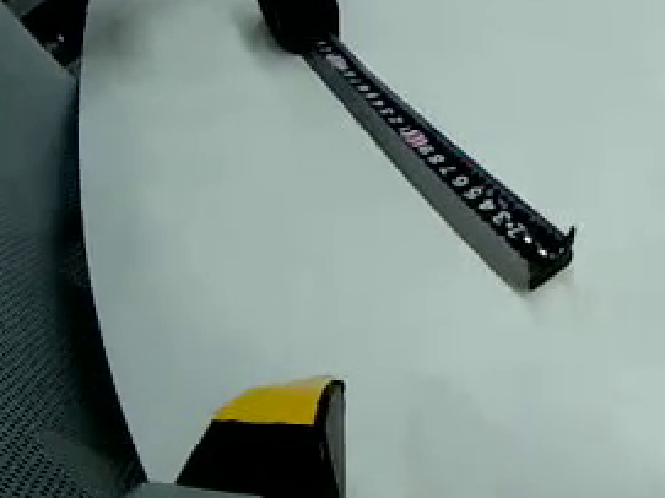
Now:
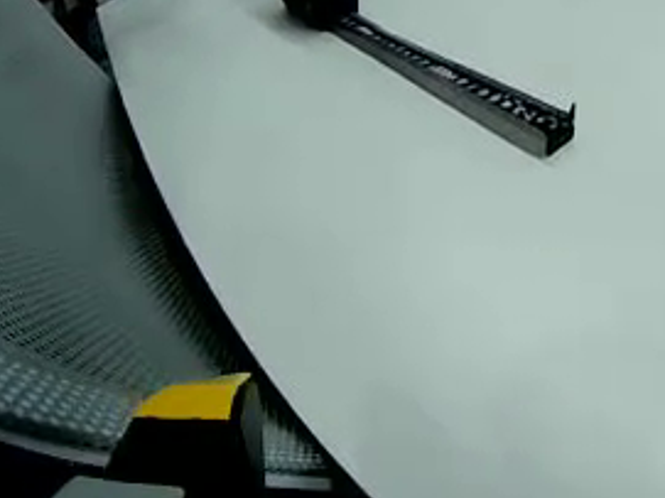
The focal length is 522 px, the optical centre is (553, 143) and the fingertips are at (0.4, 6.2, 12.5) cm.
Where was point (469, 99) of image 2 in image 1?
[441, 188]
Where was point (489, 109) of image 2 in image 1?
[463, 208]
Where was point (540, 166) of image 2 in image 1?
[519, 304]
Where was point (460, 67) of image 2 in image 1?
[438, 135]
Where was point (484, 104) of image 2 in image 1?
[458, 200]
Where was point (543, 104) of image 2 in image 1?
[535, 214]
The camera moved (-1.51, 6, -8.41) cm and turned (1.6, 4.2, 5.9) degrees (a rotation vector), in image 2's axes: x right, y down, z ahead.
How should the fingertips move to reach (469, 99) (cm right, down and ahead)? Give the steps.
In image 1: (441, 188)
Lens distortion: small
With the camera's turn undone = (441, 188) rotated by (-1.6, -4.2, -5.9) degrees = (406, 217)
Disparity in y = 217 - 99 = 118 px
Pixels from centre = 217 - 143 = 74 px
Depth = (focal length * move down - pixels from centre * move ahead) / disparity = (522 * 6 - 74 * (-8.41)) / 118 = (3132 - (-622.34)) / 118 = 3754.34 / 118 = 31.8 cm
Right of the camera = (x - centre x) * depth / focal length = (469 - 553) * 31.8 / 522 = -5.1 cm
Down from the camera = (y - centre y) * depth / focal length = (99 - 143) * 31.8 / 522 = -2.7 cm
Offset = (right, down, depth) - fingertips = (-5.1, -2.7, 31.8) - (0.4, 6.2, 12.5) = (-5.5, -8.9, 19.3) cm
Would the fingertips close on that exact spot? no
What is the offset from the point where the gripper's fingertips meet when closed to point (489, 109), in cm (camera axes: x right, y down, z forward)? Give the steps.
In image 1: (463, 208)
Lens distortion: small
With the camera's turn undone = (463, 208) rotated by (-1.6, -4.2, -5.9) degrees = (431, 235)
Disparity in y = 235 - 109 = 126 px
Pixels from centre = 235 - 143 = 92 px
Depth = (focal length * move down - pixels from centre * move ahead) / disparity = (522 * 6 - 92 * (-8.41)) / 126 = (3132 - (-773.72)) / 126 = 3905.72 / 126 = 31.0 cm
Right of the camera = (x - centre x) * depth / focal length = (489 - 553) * 31.0 / 522 = -3.8 cm
Down from the camera = (y - centre y) * depth / focal length = (109 - 143) * 31.0 / 522 = -2.0 cm
Offset = (right, down, depth) - fingertips = (-3.8, -2.0, 31.0) - (0.4, 6.2, 12.5) = (-4.2, -8.2, 18.5) cm
Would the fingertips close on that exact spot? no
